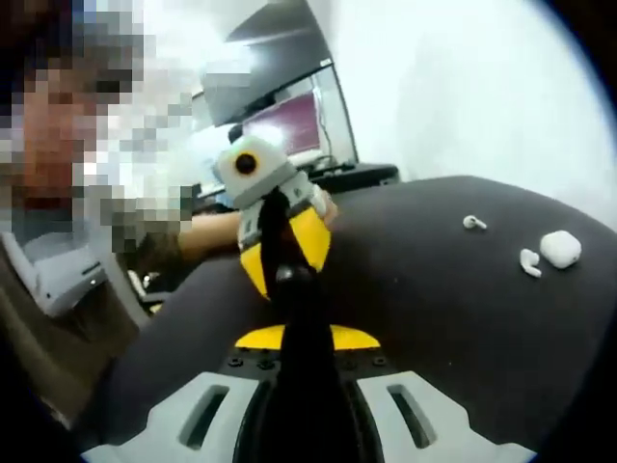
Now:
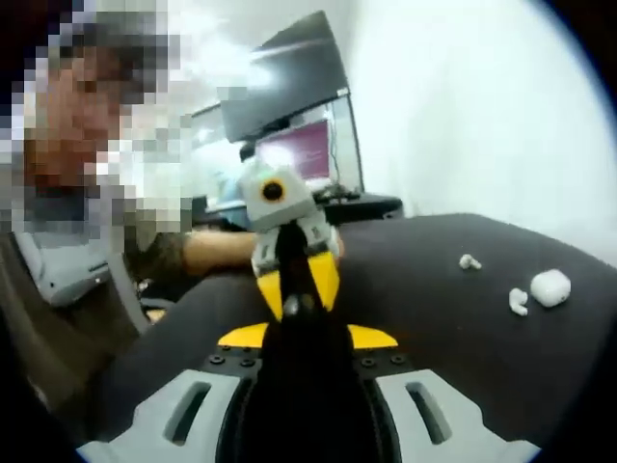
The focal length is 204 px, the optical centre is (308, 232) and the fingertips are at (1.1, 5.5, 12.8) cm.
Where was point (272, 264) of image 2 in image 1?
[254, 237]
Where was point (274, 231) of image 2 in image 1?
[257, 204]
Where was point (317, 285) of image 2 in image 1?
[301, 246]
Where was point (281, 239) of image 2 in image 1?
[264, 211]
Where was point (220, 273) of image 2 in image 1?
[215, 256]
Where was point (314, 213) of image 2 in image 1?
[295, 175]
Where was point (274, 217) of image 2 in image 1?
[254, 190]
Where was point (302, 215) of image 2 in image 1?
[282, 181]
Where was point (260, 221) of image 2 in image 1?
[241, 197]
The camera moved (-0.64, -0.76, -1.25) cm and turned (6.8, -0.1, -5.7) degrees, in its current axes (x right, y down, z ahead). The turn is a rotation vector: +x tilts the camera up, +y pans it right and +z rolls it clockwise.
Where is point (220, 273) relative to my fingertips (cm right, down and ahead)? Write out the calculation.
Same point in image 1: (215, 256)
Lens distortion: small
Without the rotation = (215, 256) rotated by (-6.8, 0.1, 5.7) degrees = (211, 271)
Parallax in x = 211 - 220 = -9 px, too small to triangulate
Depth ≈ 32.5 cm
Right of the camera ≈ -15.3 cm
Down from the camera ≈ 7.1 cm
Offset = (right, down, depth) - fingertips = (-15.3, 7.1, 32.5) - (1.1, 5.5, 12.8) = (-16.4, 1.6, 19.7) cm
Between the fingers? no
